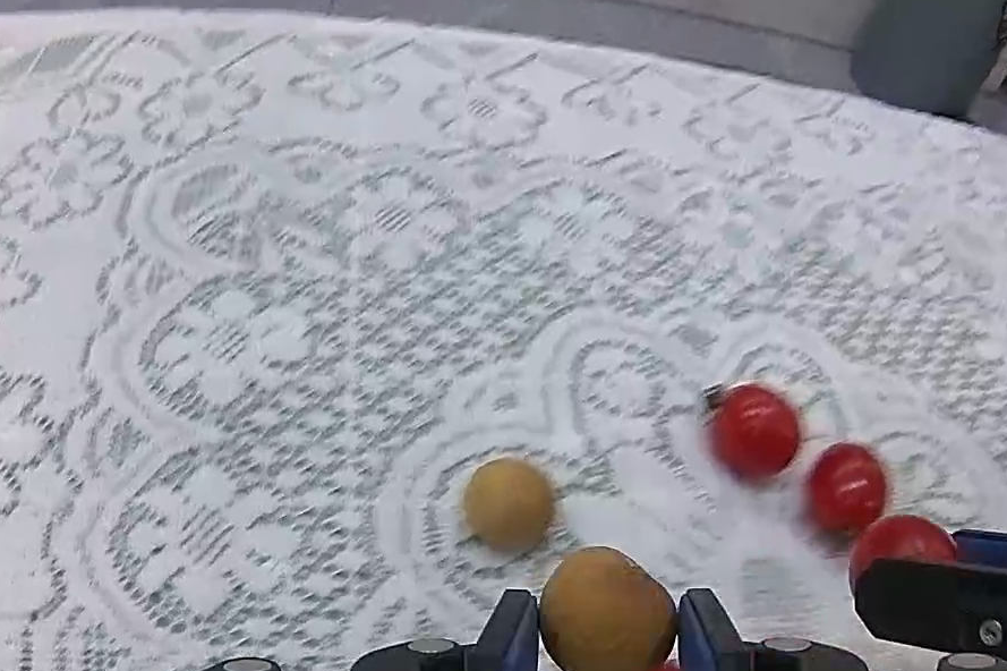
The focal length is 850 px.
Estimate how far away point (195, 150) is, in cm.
32.8
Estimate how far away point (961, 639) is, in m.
0.153
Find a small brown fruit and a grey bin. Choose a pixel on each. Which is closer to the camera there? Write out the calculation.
Small brown fruit: pixel (603, 612), depth ≈ 14.6 cm
Grey bin: pixel (924, 49), depth ≈ 138.7 cm
Depths: 14.6 < 138.7
Answer: small brown fruit
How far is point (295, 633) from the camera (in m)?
0.218
